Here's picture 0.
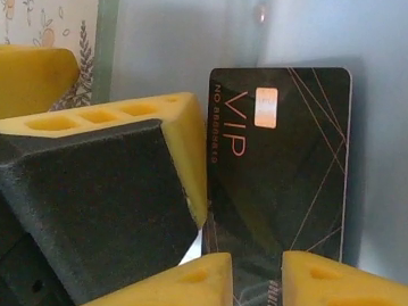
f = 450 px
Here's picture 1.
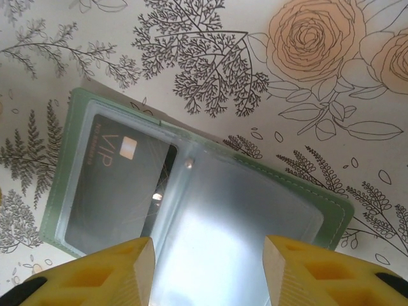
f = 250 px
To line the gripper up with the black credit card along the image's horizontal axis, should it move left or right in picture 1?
Left
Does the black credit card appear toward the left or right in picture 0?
Right
